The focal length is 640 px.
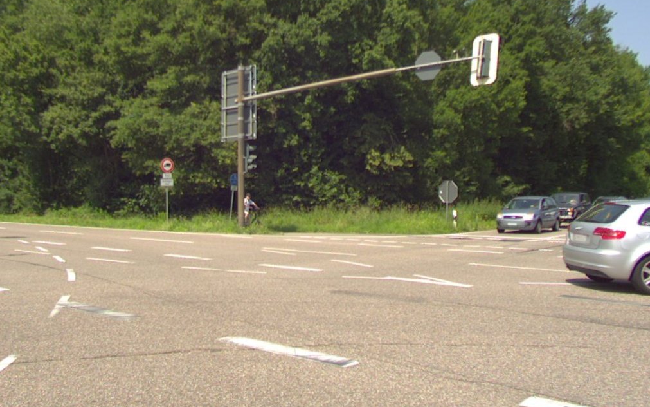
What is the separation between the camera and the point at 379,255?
1632 centimetres

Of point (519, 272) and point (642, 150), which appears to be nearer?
point (519, 272)

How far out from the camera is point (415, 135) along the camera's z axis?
38.0m

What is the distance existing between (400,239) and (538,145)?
35.8 m

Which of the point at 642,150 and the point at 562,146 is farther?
the point at 642,150

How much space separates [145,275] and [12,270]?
2.56 m

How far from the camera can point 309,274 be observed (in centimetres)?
1162

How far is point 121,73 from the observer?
39.5 m

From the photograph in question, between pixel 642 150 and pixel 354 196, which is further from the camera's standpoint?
pixel 642 150

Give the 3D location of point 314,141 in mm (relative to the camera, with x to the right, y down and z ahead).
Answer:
(-651, -3287, 35446)

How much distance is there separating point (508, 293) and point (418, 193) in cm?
3450

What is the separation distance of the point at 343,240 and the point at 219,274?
38.2ft

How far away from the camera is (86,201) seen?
41.7m

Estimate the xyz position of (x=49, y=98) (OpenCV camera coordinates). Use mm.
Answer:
(-18731, -6928, 41728)

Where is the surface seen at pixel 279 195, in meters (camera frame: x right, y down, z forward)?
(-2.64, -0.43, 36.75)

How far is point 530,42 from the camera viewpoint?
46115 mm

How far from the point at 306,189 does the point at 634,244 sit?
1051 inches

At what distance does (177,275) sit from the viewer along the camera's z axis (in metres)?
11.0

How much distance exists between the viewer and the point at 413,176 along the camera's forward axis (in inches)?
1632

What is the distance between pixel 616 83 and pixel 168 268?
47.0 metres

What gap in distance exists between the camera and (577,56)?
176 ft

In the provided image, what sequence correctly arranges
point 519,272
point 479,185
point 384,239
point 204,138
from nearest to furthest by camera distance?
point 519,272 < point 384,239 < point 204,138 < point 479,185

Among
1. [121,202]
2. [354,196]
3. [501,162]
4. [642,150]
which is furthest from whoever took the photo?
[642,150]
